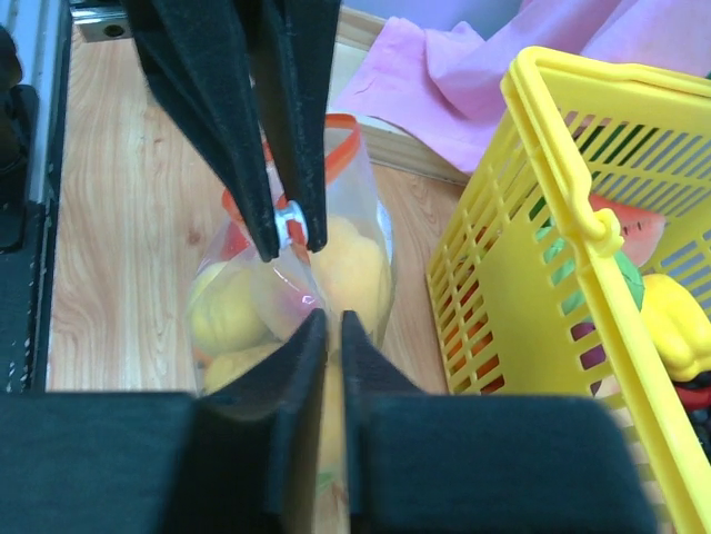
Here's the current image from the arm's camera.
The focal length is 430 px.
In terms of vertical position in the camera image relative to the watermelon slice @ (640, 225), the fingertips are further down.
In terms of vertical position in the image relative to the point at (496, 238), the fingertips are further down.
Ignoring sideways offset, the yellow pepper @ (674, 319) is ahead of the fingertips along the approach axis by 10.6 cm.
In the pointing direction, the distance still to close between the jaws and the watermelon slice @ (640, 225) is 21.6 cm.
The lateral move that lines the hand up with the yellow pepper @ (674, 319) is 26.5 cm right.
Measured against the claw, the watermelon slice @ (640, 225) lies right.
